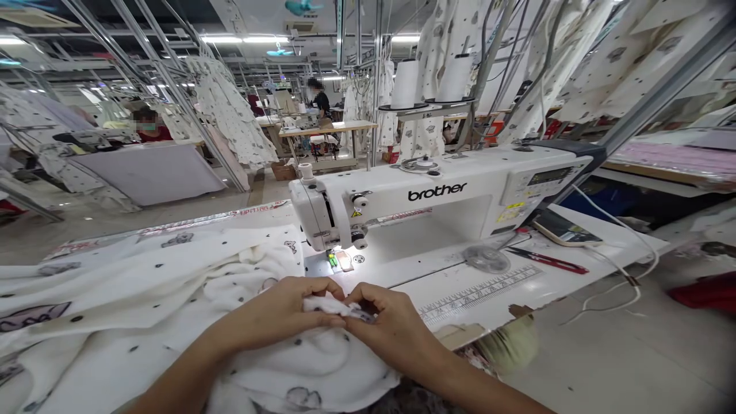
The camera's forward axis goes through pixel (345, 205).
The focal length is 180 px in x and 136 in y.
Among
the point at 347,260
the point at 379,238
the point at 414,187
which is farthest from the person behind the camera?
the point at 379,238

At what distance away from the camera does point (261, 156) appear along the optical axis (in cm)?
211.0

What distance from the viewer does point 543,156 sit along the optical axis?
0.906ft

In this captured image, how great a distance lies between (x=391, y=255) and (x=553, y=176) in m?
0.316

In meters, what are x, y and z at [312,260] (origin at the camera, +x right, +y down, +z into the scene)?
(-0.066, 0.145, 0.358)

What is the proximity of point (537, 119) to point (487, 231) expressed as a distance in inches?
68.32

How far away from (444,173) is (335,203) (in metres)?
0.161

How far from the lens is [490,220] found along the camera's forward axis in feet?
1.114

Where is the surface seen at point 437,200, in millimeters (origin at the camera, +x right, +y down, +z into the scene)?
(127, -10, 250)

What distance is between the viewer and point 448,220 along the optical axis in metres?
0.426

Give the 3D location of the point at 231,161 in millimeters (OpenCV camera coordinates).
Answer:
(-1345, -689, 2101)

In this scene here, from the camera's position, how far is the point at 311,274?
0.333 meters

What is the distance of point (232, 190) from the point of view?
91.05 inches

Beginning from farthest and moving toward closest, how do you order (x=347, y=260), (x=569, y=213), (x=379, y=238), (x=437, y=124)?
(x=437, y=124)
(x=569, y=213)
(x=379, y=238)
(x=347, y=260)

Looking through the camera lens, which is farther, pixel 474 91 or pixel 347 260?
pixel 474 91

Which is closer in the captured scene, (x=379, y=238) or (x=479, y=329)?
(x=479, y=329)

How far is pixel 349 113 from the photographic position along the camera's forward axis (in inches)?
95.39

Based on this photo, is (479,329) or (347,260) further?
(347,260)

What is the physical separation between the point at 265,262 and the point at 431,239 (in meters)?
0.335

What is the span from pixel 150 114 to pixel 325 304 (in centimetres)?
319.3

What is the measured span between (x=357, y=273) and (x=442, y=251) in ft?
0.579

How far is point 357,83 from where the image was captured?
7.252 ft

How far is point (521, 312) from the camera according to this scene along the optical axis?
0.250m
